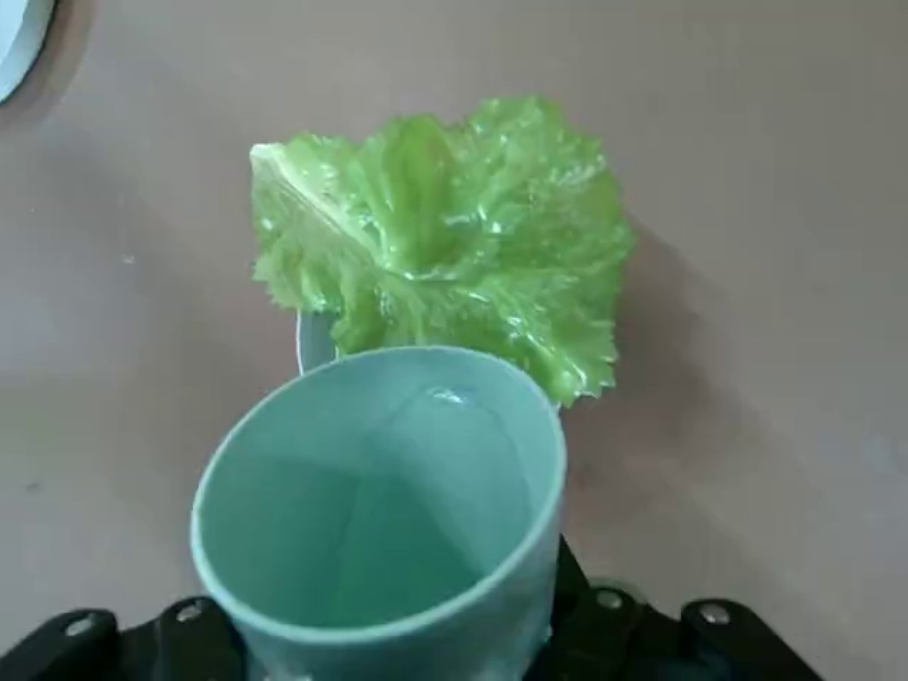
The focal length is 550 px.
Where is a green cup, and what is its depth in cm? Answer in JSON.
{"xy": [382, 497], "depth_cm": 15.2}
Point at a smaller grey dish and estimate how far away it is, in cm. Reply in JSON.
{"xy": [314, 341], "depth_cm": 23.3}
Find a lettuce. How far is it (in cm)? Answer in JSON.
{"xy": [454, 234], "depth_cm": 19.4}
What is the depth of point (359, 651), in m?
0.08
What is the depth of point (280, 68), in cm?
31.0
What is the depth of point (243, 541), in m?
0.12
